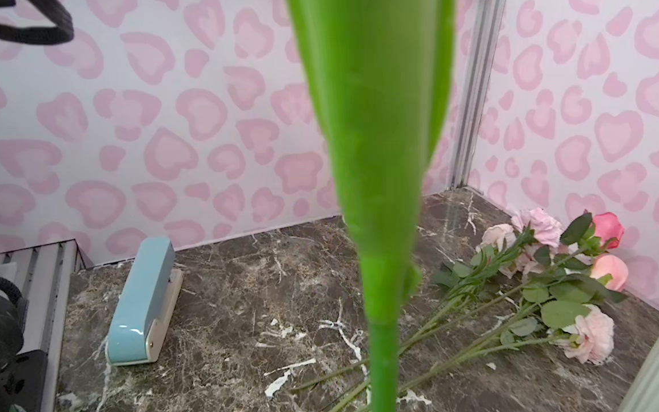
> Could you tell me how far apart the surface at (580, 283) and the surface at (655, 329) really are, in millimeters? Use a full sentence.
From the surface at (580, 283) to the surface at (655, 329) it is 127 mm.
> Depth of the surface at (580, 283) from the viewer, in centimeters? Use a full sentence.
Seen from the camera, the surface at (580, 283) lies at a depth of 45 cm.
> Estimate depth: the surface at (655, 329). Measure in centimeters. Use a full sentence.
Looking through the camera, the surface at (655, 329) is about 45 cm away.
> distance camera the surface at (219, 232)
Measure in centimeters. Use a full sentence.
The camera sees the surface at (219, 232) at a depth of 71 cm.
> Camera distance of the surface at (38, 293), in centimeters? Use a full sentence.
The camera is separated from the surface at (38, 293) by 52 cm.
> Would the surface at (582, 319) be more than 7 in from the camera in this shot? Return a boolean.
True
